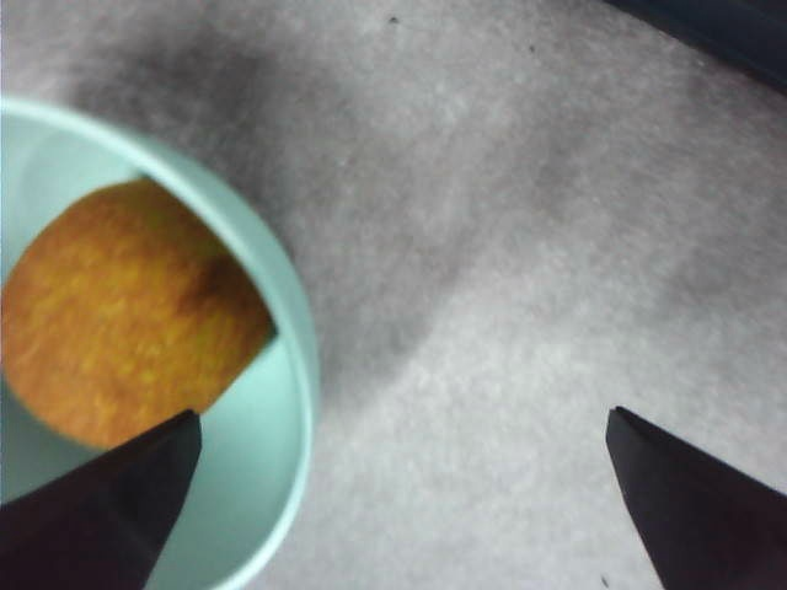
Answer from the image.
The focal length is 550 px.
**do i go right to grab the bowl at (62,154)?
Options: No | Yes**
No

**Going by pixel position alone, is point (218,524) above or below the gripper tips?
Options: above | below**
below

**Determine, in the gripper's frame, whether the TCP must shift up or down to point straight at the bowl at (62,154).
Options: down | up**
up

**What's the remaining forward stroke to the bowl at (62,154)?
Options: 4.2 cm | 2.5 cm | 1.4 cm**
4.2 cm

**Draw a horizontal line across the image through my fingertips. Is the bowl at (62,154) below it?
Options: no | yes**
no

